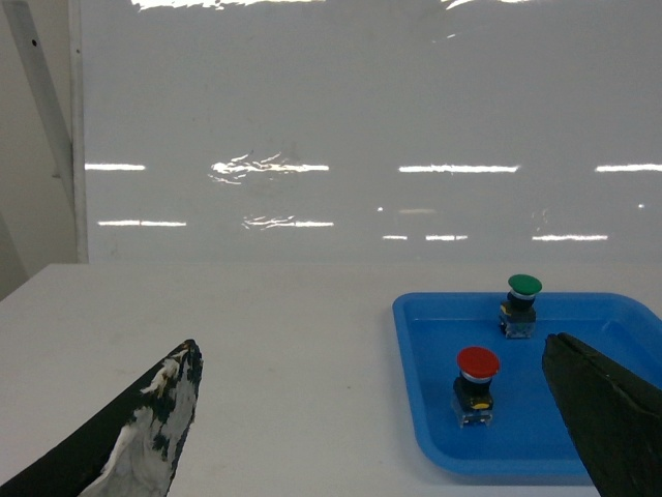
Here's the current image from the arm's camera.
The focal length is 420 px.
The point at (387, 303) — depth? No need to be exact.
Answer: 589 mm
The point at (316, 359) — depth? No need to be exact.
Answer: 491 mm
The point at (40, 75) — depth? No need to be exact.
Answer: 626 mm
